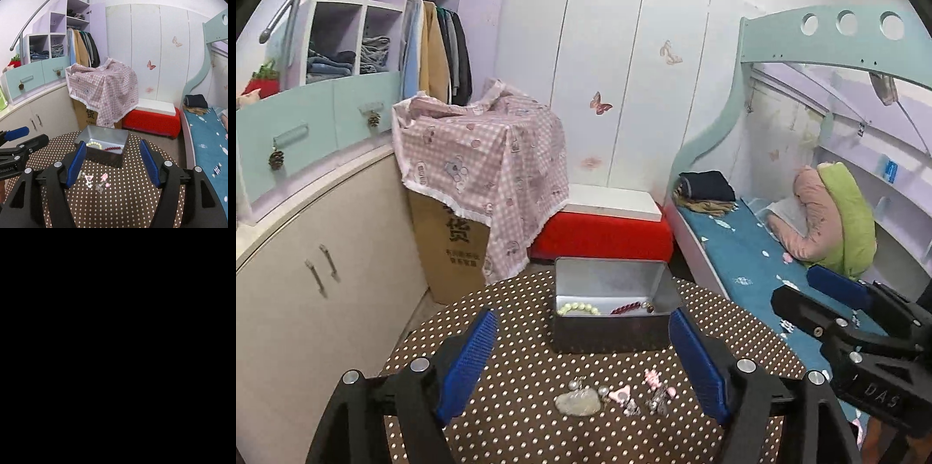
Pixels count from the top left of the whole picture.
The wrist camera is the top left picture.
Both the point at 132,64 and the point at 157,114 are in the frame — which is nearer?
the point at 157,114

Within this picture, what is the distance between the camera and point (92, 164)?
295 millimetres

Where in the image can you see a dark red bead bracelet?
(113, 148)

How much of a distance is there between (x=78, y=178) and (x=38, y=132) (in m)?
0.774

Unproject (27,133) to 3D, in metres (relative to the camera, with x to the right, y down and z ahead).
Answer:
(-0.178, 0.039, 0.168)

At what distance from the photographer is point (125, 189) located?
0.727ft

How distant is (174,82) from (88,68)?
1129mm

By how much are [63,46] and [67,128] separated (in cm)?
97.5

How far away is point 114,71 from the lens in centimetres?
104.7

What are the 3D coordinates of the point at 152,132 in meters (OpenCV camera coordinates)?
(0.512, 0.248, 1.380)

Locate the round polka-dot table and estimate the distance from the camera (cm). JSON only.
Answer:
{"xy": [122, 201], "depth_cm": 19.1}

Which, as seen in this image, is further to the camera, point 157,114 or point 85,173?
point 157,114

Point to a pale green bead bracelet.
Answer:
(94, 144)

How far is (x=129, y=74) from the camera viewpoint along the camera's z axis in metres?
1.220

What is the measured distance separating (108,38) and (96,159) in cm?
160.0

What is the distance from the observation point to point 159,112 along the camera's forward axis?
1.244 metres

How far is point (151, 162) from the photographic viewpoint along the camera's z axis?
0.078 m

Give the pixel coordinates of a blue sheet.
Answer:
[219,154]

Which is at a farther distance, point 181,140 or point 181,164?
point 181,140

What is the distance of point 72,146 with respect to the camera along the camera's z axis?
36.0cm

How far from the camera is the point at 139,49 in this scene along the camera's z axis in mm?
1253

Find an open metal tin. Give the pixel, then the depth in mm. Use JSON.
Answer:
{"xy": [102, 153], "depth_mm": 262}
